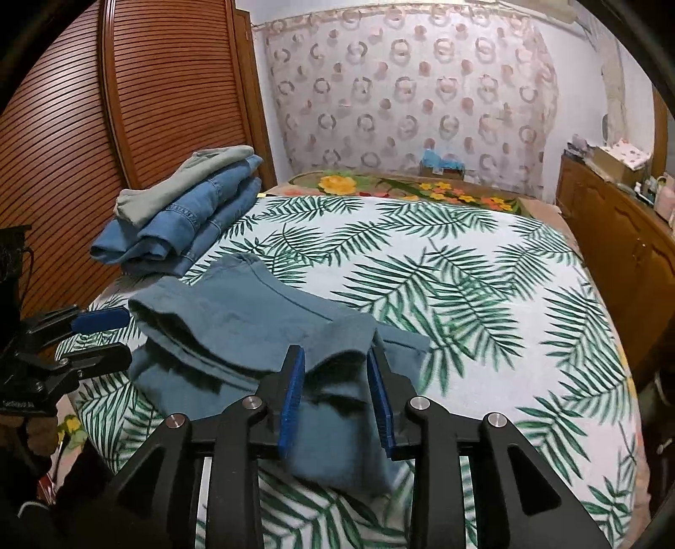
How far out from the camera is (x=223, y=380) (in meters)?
0.165

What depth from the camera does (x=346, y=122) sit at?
5.740ft

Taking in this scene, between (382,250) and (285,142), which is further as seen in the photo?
(285,142)

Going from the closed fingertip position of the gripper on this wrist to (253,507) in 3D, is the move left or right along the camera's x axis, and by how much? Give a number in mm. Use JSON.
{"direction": "left", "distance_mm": 19}

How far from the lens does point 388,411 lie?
0.258 feet

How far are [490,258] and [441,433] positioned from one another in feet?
0.872

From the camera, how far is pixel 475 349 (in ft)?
0.610

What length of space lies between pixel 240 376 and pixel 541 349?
0.236 meters

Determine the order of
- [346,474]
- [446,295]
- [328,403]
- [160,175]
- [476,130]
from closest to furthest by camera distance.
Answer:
1. [346,474]
2. [328,403]
3. [446,295]
4. [160,175]
5. [476,130]

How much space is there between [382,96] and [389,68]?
0.785ft

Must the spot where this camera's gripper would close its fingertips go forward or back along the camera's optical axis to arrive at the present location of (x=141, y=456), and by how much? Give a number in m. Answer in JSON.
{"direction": "back", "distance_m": 0.080}

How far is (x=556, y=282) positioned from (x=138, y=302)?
408mm

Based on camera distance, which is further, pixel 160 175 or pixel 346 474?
pixel 160 175

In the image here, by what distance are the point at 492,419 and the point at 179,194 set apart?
0.413 metres

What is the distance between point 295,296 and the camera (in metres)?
0.236

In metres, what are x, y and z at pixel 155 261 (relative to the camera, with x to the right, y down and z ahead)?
(-0.249, -0.040, 0.311)

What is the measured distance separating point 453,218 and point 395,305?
0.659 ft

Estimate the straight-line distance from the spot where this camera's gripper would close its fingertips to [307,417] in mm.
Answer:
41

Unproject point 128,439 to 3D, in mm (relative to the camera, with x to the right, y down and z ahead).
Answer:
(-158, 115, 135)

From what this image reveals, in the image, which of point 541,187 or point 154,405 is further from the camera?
point 541,187

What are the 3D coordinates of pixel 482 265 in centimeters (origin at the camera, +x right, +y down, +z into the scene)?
(16.3, -2.8, 26.3)

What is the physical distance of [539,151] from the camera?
1.302 meters

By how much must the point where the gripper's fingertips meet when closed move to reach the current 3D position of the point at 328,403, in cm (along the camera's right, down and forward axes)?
(-0.4, 2.9, 1.7)

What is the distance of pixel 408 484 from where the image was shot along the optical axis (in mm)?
121

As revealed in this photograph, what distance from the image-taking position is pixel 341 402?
14.7 centimetres

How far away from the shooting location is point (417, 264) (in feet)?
0.907

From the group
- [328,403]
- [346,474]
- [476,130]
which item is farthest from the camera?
[476,130]
